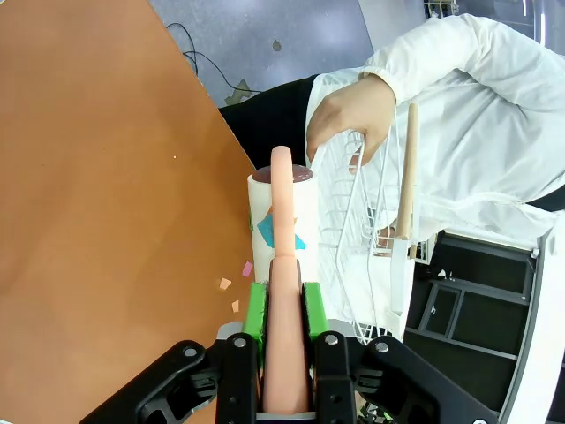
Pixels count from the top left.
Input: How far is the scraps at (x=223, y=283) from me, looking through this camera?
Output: approximately 2.0 ft
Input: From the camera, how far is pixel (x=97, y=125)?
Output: approximately 1.1 ft
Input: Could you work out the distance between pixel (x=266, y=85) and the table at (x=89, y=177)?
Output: approximately 5.3 ft
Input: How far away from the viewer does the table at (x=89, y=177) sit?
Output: approximately 1.1 ft
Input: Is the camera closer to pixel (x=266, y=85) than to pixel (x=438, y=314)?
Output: yes
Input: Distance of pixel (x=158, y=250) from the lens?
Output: approximately 1.5 ft
